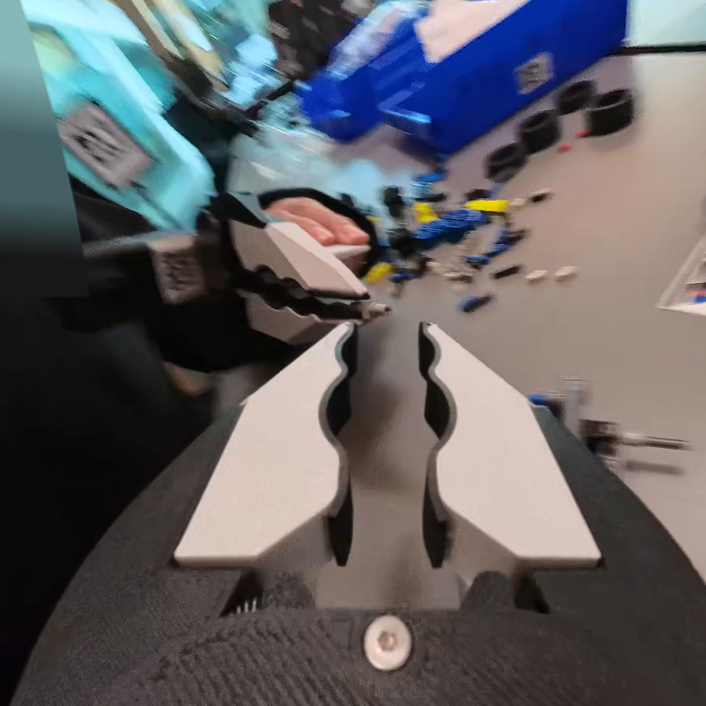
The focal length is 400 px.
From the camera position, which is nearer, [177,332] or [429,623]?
[429,623]

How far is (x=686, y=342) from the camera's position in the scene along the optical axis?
0.200 metres

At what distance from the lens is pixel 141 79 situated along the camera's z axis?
5.025 meters

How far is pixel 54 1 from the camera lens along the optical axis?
4607 millimetres

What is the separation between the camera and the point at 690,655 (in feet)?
0.155

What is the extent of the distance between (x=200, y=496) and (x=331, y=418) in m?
0.034

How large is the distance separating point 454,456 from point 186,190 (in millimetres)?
5578

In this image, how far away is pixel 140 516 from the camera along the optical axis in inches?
2.83

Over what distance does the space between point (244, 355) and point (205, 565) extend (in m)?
0.356

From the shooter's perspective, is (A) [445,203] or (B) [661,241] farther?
(A) [445,203]

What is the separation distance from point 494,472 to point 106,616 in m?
0.065

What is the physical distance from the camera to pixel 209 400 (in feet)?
1.360

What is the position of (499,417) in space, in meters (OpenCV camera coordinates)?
(0.033, 0.015, 0.087)

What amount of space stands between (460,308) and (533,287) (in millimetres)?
55

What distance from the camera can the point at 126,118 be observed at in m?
4.793

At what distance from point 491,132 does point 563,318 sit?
367mm

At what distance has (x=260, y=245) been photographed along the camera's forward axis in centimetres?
21.1

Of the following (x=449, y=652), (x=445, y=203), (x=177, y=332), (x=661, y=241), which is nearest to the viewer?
(x=449, y=652)

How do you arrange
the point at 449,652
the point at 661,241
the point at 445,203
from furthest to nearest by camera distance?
the point at 445,203 > the point at 661,241 > the point at 449,652

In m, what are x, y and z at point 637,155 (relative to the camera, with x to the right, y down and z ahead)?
(0.242, -0.167, 0.325)

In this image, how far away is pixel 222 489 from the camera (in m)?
0.075

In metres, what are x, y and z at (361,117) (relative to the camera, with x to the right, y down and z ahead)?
(0.021, -0.440, 0.766)
